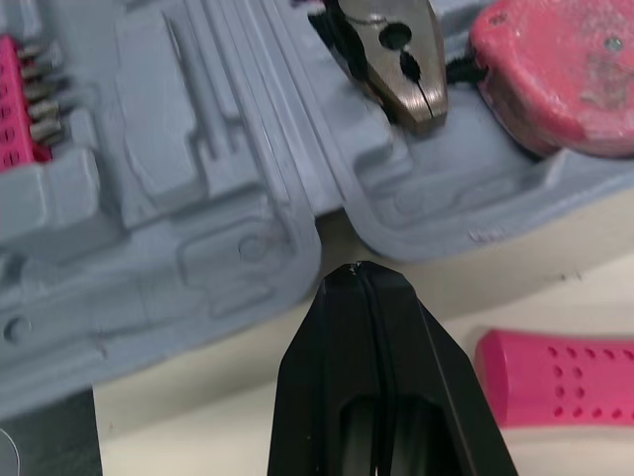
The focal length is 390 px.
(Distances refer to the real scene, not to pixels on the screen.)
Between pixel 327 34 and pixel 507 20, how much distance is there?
0.06m

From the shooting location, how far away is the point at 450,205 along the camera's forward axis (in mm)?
112

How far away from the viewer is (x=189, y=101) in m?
0.12

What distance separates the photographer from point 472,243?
10.5 centimetres

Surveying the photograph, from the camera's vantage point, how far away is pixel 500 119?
11.9 cm

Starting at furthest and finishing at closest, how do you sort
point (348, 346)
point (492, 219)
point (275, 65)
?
point (275, 65) > point (492, 219) > point (348, 346)

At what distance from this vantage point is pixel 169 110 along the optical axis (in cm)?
11.8

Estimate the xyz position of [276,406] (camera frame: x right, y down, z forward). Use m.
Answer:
(-0.007, 0.026, 0.060)

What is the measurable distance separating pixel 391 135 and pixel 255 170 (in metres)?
0.04

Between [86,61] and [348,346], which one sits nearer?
[348,346]

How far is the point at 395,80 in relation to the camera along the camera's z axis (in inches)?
4.45

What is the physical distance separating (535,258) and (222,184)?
0.10 m

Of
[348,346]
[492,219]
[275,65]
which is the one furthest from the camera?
[275,65]

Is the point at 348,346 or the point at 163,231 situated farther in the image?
the point at 163,231

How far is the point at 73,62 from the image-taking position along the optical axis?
133mm

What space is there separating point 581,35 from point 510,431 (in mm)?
112

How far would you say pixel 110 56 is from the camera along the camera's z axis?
13.1 cm

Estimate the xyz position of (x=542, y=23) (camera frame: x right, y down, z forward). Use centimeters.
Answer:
(6.4, -6.2, 11.0)

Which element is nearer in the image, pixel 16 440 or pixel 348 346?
pixel 348 346

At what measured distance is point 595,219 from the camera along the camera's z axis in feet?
0.39

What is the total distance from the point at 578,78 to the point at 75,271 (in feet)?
0.50

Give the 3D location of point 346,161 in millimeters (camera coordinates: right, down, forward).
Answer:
(8, -24, 118)
